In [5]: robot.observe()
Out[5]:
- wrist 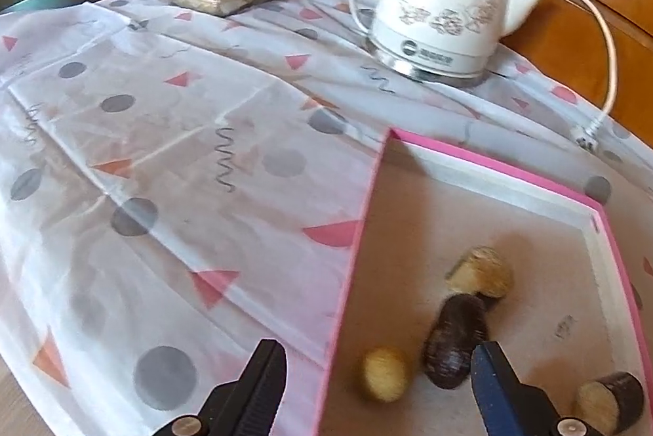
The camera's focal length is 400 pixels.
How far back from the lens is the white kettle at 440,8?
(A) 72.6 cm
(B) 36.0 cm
B
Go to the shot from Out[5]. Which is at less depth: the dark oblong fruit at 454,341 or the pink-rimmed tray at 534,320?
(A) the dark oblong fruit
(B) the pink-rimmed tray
A
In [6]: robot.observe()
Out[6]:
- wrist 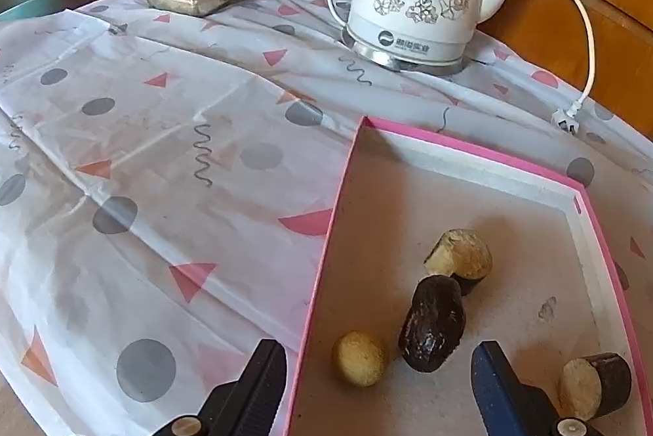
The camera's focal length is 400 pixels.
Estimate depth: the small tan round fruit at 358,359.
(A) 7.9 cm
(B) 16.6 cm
B
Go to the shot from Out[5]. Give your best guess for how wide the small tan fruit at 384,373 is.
2.3 cm.
